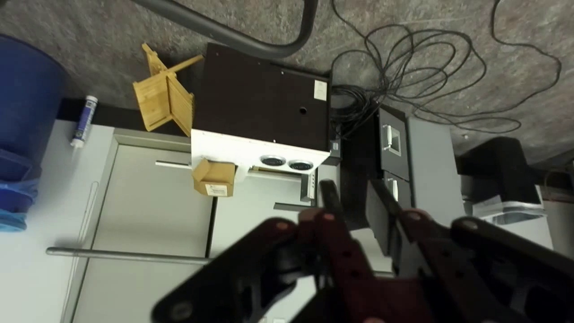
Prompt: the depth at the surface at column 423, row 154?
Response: 68.3 in.

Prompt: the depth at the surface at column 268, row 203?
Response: 78.9 in.

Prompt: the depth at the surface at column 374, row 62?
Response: 57.5 in.

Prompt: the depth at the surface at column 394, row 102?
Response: 66.4 in.

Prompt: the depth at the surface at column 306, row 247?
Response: 4.7 in.

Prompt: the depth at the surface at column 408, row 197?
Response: 62.9 in.

